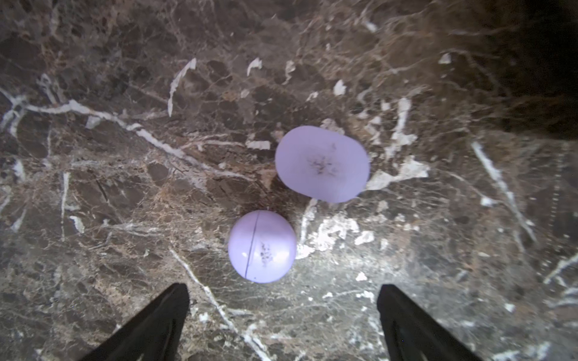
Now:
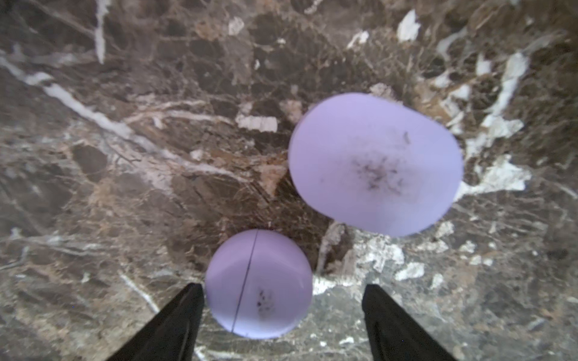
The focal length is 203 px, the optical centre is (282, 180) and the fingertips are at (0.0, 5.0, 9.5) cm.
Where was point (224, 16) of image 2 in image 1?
[238, 88]
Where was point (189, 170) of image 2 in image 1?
[217, 175]
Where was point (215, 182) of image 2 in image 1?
[233, 182]
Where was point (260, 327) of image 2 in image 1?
[263, 271]
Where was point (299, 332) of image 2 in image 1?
[292, 289]
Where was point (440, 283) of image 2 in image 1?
[386, 245]
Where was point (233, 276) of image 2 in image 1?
[244, 239]
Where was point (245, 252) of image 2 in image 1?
[252, 221]
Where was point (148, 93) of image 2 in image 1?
[195, 131]
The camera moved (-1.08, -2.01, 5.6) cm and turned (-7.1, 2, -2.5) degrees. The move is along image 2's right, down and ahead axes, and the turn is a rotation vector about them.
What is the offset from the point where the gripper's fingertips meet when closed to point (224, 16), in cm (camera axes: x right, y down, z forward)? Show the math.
In image 1: (238, 88)
Lens distortion: small
With the camera's turn undone = (238, 88) rotated by (7.1, -2, 2.5) degrees = (232, 53)
Disparity in y = 53 - 16 = 37 px
Pixels from centre = 53 - 180 = -127 px
Depth = (focal length × move down - pixels from centre × move ahead) / disparity = (203 × (-2.01) - (-127) × 5.6) / 37 = (-408.03 - (-711.2)) / 37 = 303.17 / 37 = 8.2 cm
Right of the camera ≈ -2.4 cm
Down from the camera ≈ -6.2 cm
Offset = (right, down, depth) - fingertips = (-2.4, -6.2, 8.2) - (0.0, 5.0, 9.5) = (-2.4, -11.2, -1.3) cm
Between the fingers? no
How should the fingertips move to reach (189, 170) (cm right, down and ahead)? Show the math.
In image 1: (217, 175)
Lens distortion: small
With the camera's turn undone = (217, 175) rotated by (7.1, -2, 2.5) degrees = (209, 146)
Disparity in y = 146 - 170 = -24 px
Pixels from centre = 146 - 180 = -34 px
Depth = (focal length × move down - pixels from centre × move ahead) / disparity = (203 × (-2.01) - (-34) × 5.6) / (-24) = (-408.03 - (-190.4)) / (-24) = -217.63 / (-24) = 9.1 cm
Right of the camera = (x - centre x) × depth / focal length = (189 - 282) × 9.1 / 203 = -4.2 cm
Down from the camera = (y - centre y) × depth / focal length = (170 - 180) × 9.1 / 203 = -0.4 cm
Offset = (right, down, depth) - fingertips = (-4.2, -0.4, 9.1) - (0.0, 5.0, 9.5) = (-4.2, -5.4, -0.4) cm
Between the fingers? no
